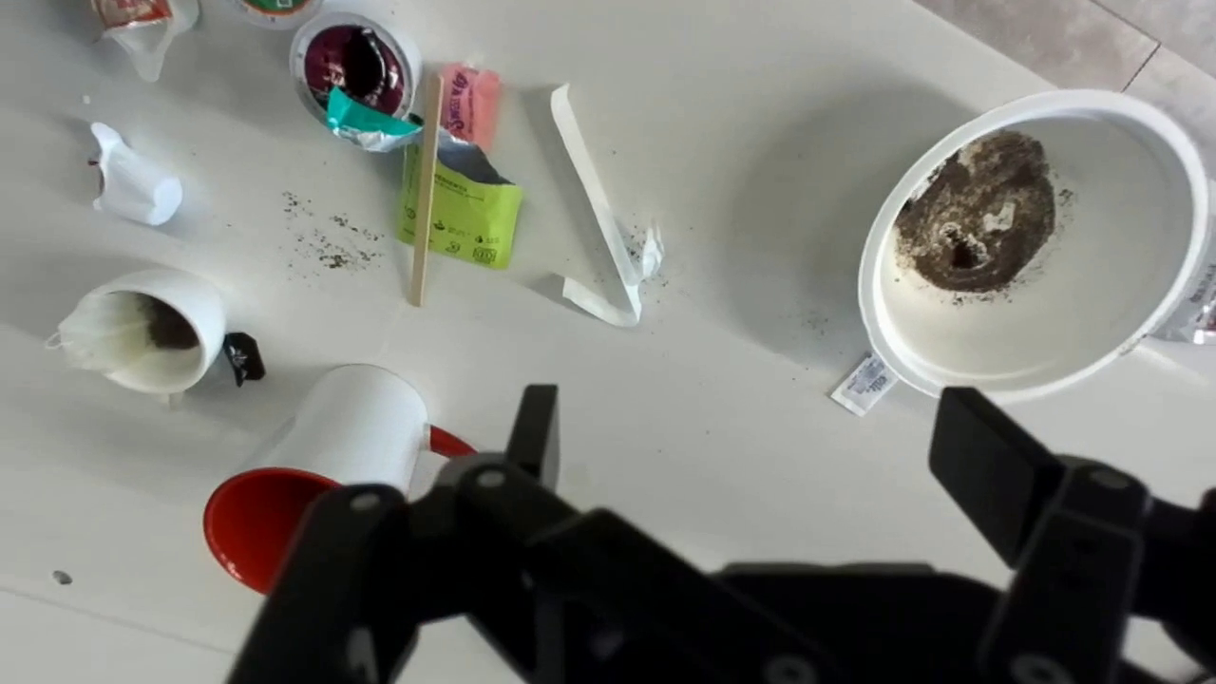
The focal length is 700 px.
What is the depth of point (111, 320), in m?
0.351
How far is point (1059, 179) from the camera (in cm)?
35.2
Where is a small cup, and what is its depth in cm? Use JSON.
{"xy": [204, 305], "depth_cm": 36.1}
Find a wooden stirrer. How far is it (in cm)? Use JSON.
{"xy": [425, 218], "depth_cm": 34.7}
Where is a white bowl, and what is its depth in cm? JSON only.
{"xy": [878, 286], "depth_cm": 33.1}
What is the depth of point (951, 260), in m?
0.374
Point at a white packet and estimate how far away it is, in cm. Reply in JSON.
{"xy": [593, 191], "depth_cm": 36.0}
